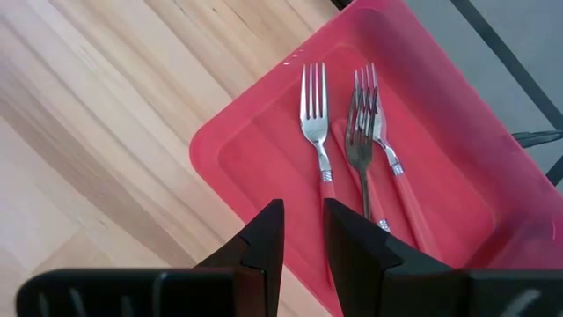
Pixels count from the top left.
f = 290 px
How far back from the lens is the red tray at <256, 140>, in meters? 0.248 m
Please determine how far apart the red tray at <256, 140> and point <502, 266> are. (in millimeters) 240 mm
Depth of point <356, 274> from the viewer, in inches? 2.9 in
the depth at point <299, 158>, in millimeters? 253 mm
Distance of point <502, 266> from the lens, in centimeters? 24.5 cm
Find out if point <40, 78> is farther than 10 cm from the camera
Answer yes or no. Yes
